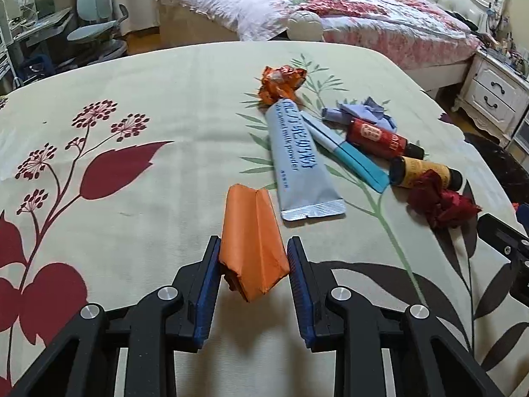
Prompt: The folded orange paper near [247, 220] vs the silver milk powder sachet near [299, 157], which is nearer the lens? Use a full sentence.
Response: Between the folded orange paper near [247, 220] and the silver milk powder sachet near [299, 157], the one closer to the camera is the folded orange paper.

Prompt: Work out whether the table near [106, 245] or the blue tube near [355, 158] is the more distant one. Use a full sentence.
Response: Measured from the camera, the farther of the table near [106, 245] and the blue tube near [355, 158] is the blue tube.

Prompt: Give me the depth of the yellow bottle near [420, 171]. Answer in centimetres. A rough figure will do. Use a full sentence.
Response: The yellow bottle near [420, 171] lies at roughly 17 cm from the camera.

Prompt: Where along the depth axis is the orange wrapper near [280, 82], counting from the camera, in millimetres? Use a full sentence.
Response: From where the picture was taken, the orange wrapper near [280, 82] is about 221 mm away.

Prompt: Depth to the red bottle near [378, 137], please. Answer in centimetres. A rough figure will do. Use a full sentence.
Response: The distance from the camera to the red bottle near [378, 137] is 19 cm.

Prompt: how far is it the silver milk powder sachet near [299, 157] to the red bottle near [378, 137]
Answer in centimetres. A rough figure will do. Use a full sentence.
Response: The vector from the silver milk powder sachet near [299, 157] to the red bottle near [378, 137] has a length of 7 cm.

